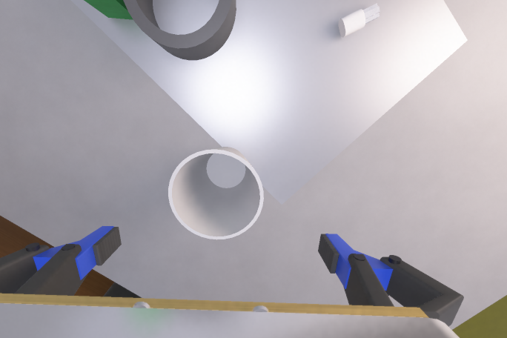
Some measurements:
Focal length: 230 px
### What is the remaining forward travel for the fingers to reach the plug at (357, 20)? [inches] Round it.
6 in from the fingertips.

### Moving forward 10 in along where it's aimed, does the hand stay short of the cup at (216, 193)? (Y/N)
N.

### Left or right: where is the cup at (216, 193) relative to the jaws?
The cup at (216, 193)? left.

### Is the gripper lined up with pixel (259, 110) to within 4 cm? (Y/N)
N.

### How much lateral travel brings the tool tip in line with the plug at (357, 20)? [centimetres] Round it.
Roughly 13 cm right.

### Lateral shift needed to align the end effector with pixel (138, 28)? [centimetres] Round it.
It's 10 cm left.

